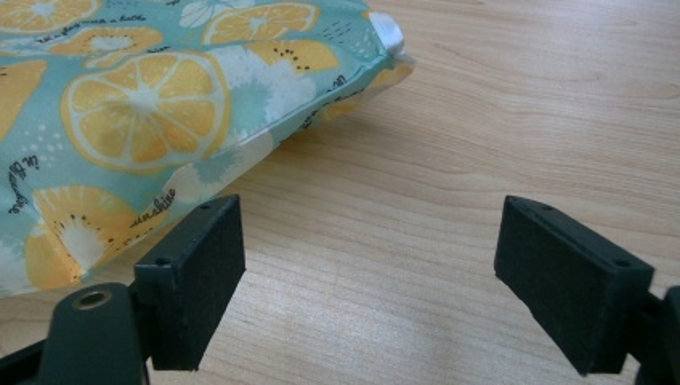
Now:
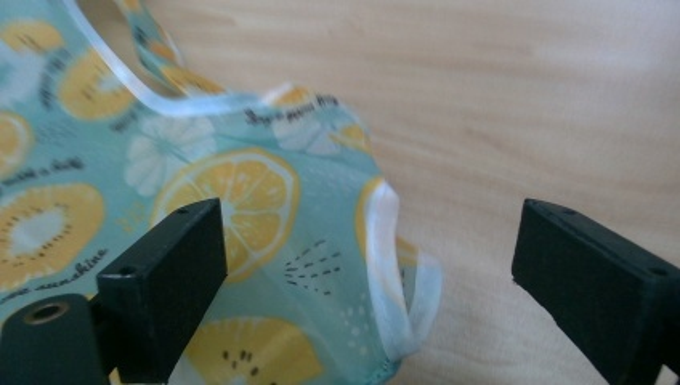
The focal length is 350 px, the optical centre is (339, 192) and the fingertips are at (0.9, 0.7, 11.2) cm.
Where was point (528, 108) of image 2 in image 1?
[479, 34]
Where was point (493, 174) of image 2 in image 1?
[453, 68]
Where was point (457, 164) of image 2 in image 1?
[428, 62]
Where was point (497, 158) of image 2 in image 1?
[457, 60]
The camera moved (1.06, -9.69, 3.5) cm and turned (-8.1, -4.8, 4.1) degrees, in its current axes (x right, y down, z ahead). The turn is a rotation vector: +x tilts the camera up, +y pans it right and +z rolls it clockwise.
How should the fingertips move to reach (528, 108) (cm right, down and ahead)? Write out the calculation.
Same point in image 1: (479, 34)
Lens distortion: small
With the camera's turn undone = (479, 34) rotated by (8.1, 4.8, -4.1) degrees = (513, -50)
Parallax in y = -50 − 108 = -158 px
Pixels from centre = -50 − 192 = -242 px
Depth = (focal length × move down − pixels from centre × move ahead) ÷ parallax = (350 × (-9.69) − (-242) × 3.5) ÷ (-158) = (-3391.5 − (-847)) ÷ (-158) = -2544.5 ÷ (-158) = 16.1 cm
Right of the camera = (x − centre x) × depth ÷ focal length = (528 − 339) × 16.1 ÷ 350 = 8.7 cm
Down from the camera = (y − centre y) × depth ÷ focal length = (108 − 192) × 16.1 ÷ 350 = -3.9 cm
From the fingertips = (right, down, depth) − fingertips = (8.7, -3.9, 16.1) − (0.9, 0.7, 11.2) = (7.8, -4.6, 4.9) cm
Is that point where the fingertips would close? no
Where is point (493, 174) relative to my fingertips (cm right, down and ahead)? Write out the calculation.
Same point in image 1: (453, 68)
Lens distortion: small
With the camera's turn undone = (453, 68) rotated by (8.1, 4.8, -4.1) degrees = (483, -6)
Parallax in y = -6 − 174 = -180 px
Pixels from centre = -6 − 192 = -198 px
Depth = (focal length × move down − pixels from centre × move ahead) ÷ parallax = (350 × (-9.69) − (-198) × 3.5) ÷ (-180) = (-3391.5 − (-693)) ÷ (-180) = -2698.5 ÷ (-180) = 15.0 cm
Right of the camera = (x − centre x) × depth ÷ focal length = (493 − 339) × 15.0 ÷ 350 = 6.6 cm
Down from the camera = (y − centre y) × depth ÷ focal length = (174 − 192) × 15.0 ÷ 350 = -0.8 cm
From the fingertips = (right, down, depth) − fingertips = (6.6, -0.8, 15.0) − (0.9, 0.7, 11.2) = (5.7, -1.5, 3.8) cm
Is that point where the fingertips would close? no
